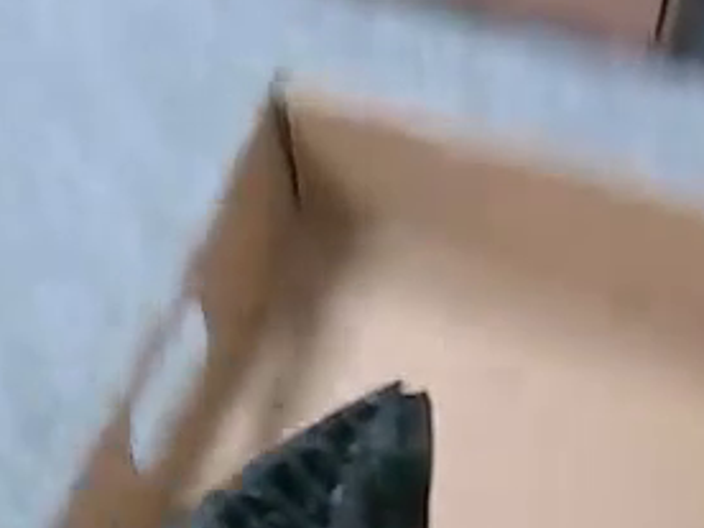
The box at pixel (554, 246) has a depth from the camera of 37.5 centimeters.
Comparing the point at (610, 24) with the point at (243, 366), the object at greater depth is the point at (610, 24).
The point at (248, 337) appears at a camera distance of 38.7 centimeters.
The distance between the camera and the point at (136, 16) comes out to 45.8 centimeters.
